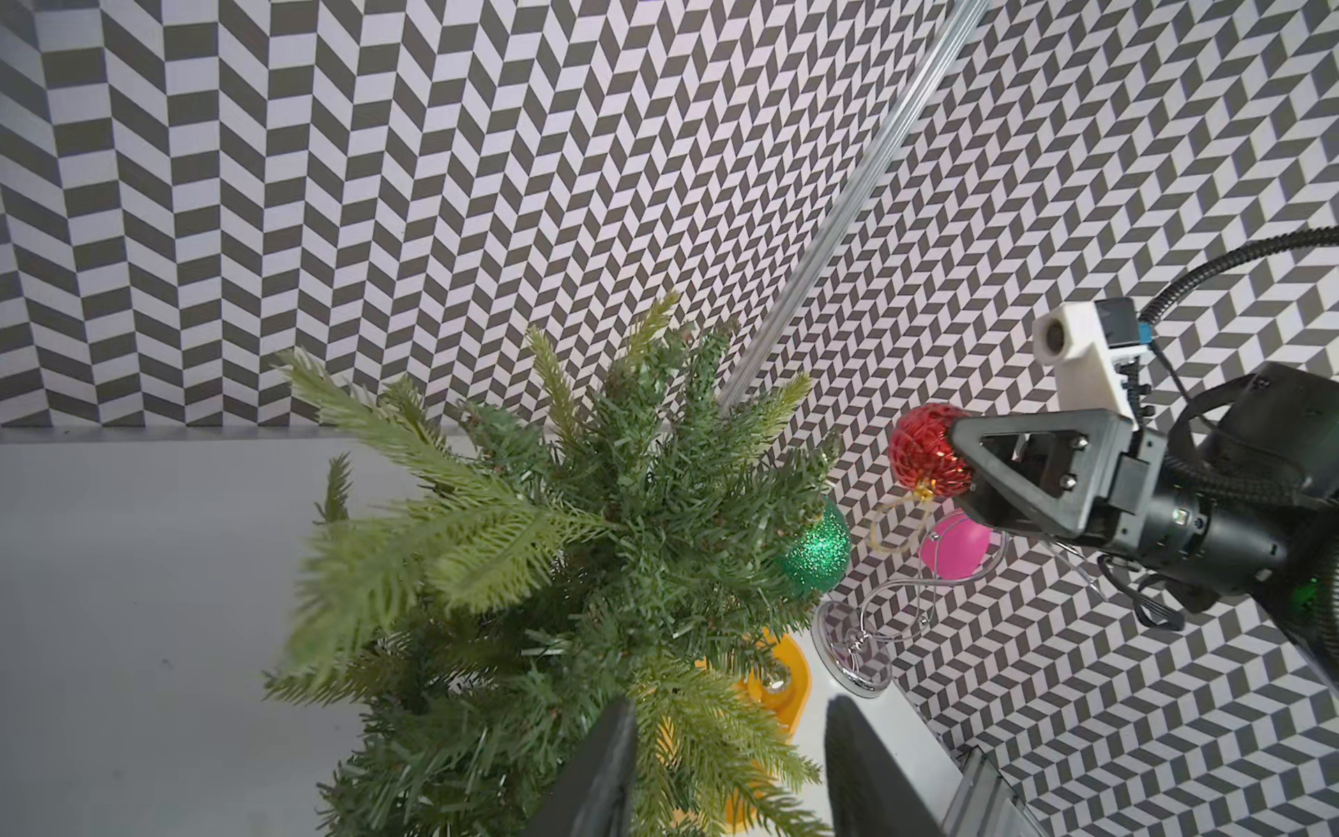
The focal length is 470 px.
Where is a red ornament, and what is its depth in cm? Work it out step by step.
Location: (932, 469)
Edges: (926, 403), (933, 496)
Size in pixels = √((933 - 926)² + (496 - 403)²) = 93 px
Actual size ≈ 5.3 cm
Depth = focal length × actual size / size in pixels = 470 × 5.3 / 93 = 26.8 cm
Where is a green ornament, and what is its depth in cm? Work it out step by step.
Location: (816, 565)
Edges: (797, 587), (846, 523)
Size in pixels = √((846 - 797)² + (587 - 523)²) = 81 px
Actual size ≈ 4.3 cm
Depth = focal length × actual size / size in pixels = 470 × 4.3 / 81 = 25.0 cm
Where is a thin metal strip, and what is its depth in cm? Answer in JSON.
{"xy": [959, 33], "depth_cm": 66.3}
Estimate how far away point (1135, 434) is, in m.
0.249
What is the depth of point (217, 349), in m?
0.431
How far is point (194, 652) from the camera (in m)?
0.350
